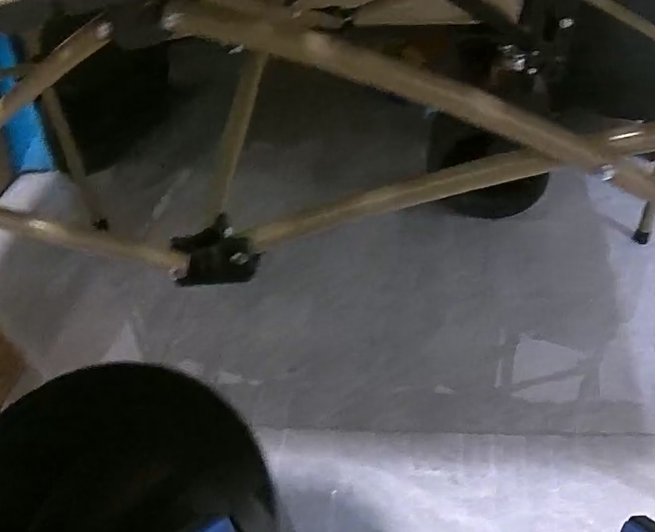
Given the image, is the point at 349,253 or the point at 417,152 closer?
the point at 349,253

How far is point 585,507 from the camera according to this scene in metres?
0.490

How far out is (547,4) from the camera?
2.029ft

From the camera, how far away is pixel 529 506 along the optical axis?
0.501m

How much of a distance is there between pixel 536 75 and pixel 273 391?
50.0 centimetres

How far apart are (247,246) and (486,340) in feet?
1.357

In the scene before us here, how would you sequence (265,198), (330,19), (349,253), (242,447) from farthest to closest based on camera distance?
(265,198) → (349,253) → (330,19) → (242,447)

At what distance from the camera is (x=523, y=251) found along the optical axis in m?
0.761

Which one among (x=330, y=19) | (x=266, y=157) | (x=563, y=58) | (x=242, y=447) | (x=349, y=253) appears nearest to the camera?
(x=242, y=447)

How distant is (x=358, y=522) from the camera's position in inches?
20.33

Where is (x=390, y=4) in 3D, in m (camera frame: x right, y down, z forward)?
(0.059, -0.299, 0.623)

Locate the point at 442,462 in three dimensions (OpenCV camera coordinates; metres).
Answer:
(0.111, 0.193, 0.552)

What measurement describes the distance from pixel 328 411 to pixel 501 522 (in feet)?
0.707

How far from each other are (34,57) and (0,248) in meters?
0.394

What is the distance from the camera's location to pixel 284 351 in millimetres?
683

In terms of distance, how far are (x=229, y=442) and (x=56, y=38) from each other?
64.3 cm

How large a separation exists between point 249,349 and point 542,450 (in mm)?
352

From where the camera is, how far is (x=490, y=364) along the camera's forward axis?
0.632 meters

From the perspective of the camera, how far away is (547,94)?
704 mm

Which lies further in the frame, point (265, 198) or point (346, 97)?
point (346, 97)

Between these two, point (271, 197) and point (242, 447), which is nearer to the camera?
point (242, 447)

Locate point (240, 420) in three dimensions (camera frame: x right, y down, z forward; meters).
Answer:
(-0.045, 0.077, 0.291)

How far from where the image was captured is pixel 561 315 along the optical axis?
0.672 metres
